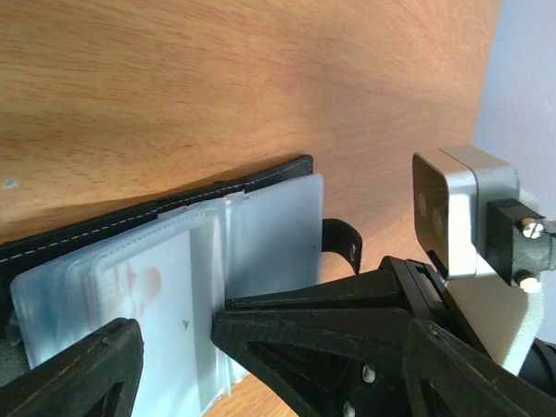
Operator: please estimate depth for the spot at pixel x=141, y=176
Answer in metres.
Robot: roughly 0.118 metres
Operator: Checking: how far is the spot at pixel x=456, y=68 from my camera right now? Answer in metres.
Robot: roughly 0.413 metres
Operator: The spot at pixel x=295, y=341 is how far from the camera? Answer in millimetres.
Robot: roughly 139 millimetres
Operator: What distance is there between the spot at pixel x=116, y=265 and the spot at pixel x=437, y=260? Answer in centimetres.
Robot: roughly 11.3 centimetres
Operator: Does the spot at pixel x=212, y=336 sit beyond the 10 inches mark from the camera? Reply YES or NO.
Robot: NO
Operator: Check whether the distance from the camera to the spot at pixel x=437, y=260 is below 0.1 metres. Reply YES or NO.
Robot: NO
